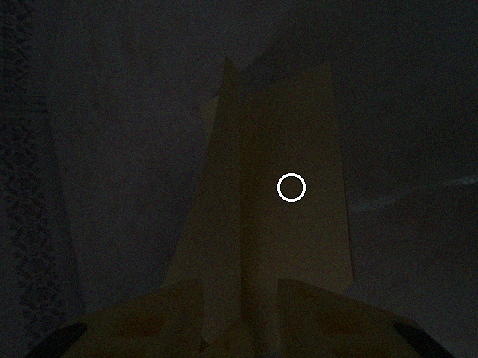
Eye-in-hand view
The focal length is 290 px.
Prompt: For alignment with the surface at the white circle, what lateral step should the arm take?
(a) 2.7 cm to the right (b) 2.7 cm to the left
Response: a

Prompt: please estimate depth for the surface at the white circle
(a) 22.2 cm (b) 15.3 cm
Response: b

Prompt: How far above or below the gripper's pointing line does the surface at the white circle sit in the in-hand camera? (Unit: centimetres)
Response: 0.3 cm up

